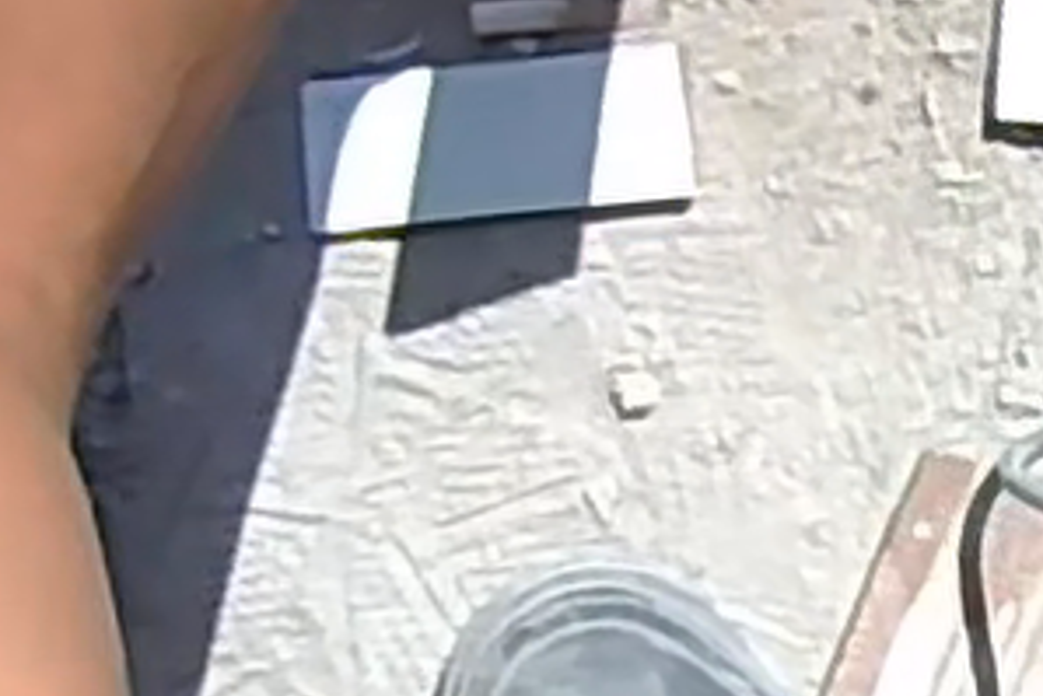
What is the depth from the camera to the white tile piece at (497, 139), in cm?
63.6
